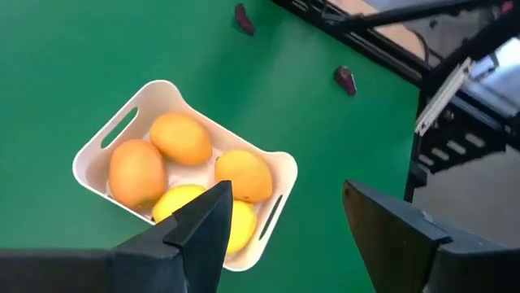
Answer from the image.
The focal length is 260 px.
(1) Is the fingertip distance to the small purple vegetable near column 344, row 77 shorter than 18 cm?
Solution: no
